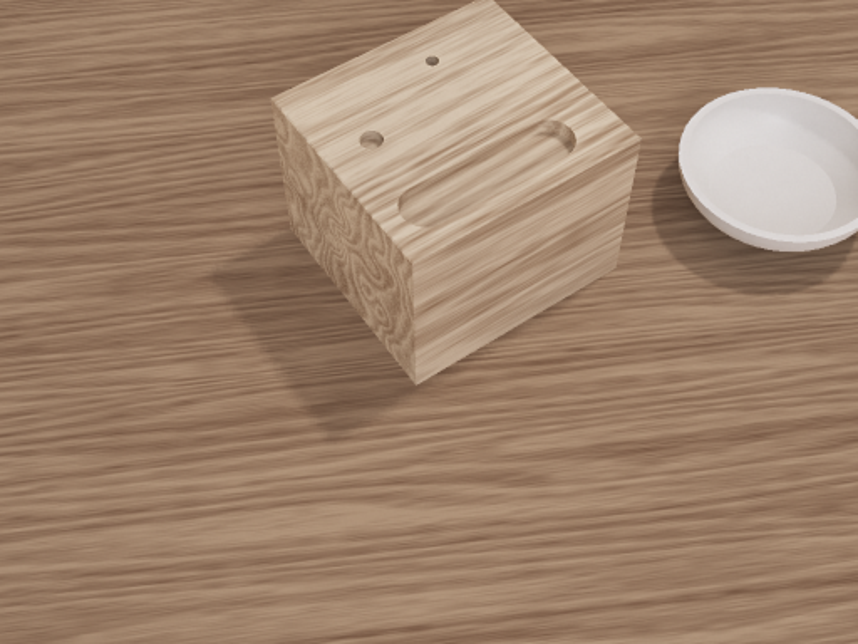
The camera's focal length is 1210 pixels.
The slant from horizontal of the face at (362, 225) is 90°.
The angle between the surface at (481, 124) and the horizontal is 0°.
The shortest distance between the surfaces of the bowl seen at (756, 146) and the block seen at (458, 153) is 3 centimetres.
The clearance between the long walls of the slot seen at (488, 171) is 2 centimetres.
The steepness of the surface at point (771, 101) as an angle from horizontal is 73°.
